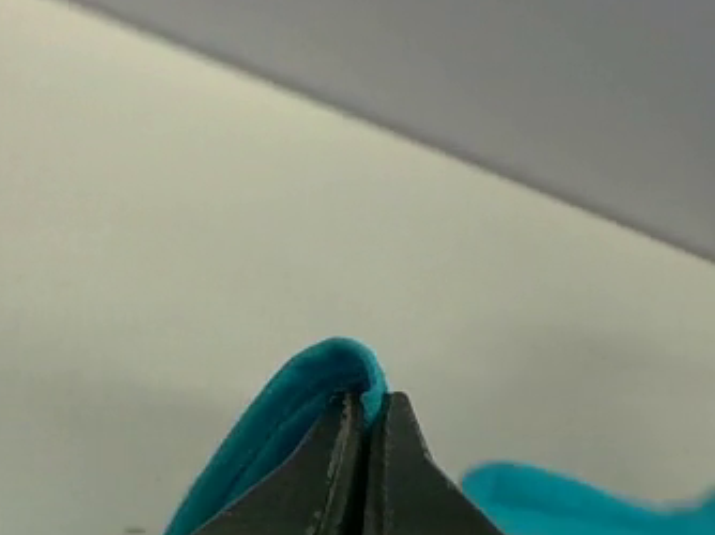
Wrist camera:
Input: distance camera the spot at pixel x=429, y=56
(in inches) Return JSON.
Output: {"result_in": 25.9}
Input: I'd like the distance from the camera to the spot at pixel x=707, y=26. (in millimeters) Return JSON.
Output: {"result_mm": 629}
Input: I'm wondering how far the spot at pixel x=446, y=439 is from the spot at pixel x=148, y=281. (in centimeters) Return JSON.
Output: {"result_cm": 23.7}
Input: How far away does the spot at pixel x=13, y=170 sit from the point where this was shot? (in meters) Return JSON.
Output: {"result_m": 0.503}
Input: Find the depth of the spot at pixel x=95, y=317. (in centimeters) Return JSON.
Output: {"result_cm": 49.1}
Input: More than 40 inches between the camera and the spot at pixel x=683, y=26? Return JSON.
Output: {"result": false}
